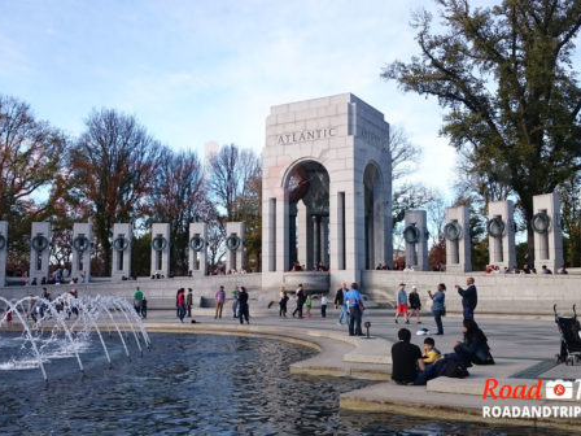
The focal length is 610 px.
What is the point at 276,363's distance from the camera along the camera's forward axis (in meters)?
14.7

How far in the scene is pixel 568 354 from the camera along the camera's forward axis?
475 inches

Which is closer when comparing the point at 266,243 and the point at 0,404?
the point at 0,404

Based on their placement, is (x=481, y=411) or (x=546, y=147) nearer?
(x=481, y=411)

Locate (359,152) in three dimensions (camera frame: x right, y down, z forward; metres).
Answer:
(4.09, -3.88, 36.63)

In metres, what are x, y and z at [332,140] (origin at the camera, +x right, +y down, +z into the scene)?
(2.49, -4.58, 36.63)

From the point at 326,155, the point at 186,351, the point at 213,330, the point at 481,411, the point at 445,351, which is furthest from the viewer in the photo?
the point at 326,155

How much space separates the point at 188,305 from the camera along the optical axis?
2856 cm

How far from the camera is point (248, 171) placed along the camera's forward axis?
59.9 metres

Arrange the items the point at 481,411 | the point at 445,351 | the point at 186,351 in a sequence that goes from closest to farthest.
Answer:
the point at 481,411 → the point at 445,351 → the point at 186,351

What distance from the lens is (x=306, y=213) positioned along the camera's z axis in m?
42.7

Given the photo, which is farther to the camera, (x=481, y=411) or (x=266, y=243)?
(x=266, y=243)

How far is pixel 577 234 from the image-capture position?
2048 inches

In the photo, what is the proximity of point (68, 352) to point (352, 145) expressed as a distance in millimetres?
22385

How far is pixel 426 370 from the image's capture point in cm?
1054

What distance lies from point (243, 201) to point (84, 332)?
3408cm

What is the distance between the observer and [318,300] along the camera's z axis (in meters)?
33.9

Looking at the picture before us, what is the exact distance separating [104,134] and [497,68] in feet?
104

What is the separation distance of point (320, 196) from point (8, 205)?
81.3 ft

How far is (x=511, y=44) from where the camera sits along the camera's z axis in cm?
4023

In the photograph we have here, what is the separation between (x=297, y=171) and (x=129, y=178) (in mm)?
19005

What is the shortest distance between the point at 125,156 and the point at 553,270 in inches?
1366

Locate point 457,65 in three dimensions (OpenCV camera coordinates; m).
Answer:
(10.77, -9.88, 40.46)
